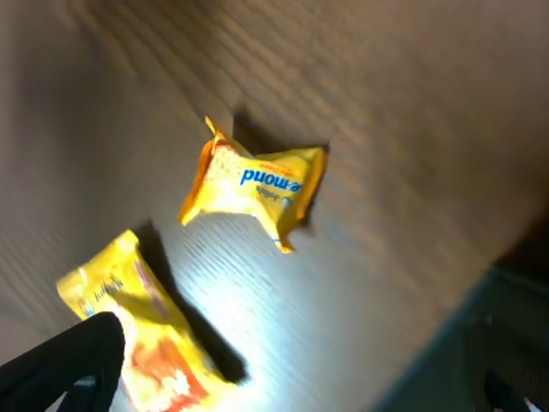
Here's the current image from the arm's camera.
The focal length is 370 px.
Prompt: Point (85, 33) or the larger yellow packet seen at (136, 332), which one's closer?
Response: larger yellow packet seen at (136, 332)

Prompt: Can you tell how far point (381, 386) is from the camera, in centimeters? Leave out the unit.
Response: 21.6

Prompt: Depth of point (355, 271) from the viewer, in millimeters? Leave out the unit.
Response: 220

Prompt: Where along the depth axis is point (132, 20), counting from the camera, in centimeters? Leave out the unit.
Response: 25.6

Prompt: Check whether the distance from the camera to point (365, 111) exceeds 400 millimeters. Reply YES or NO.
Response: NO

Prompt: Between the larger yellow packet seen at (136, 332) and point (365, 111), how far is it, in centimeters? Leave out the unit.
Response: 18.9

